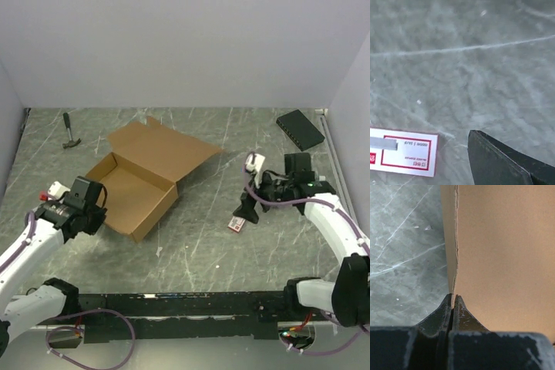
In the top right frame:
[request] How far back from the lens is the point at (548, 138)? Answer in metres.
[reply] Roughly 0.28 meters.
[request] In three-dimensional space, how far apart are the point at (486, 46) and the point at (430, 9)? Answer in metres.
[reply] Roughly 0.07 meters.
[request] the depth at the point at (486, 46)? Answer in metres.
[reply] Roughly 0.28 meters.
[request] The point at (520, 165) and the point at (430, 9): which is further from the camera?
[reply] The point at (430, 9).
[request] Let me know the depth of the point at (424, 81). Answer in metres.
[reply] Roughly 0.27 meters.
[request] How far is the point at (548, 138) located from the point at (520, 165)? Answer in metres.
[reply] Roughly 0.19 meters.
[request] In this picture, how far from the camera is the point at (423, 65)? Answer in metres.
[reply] Roughly 0.27 meters.
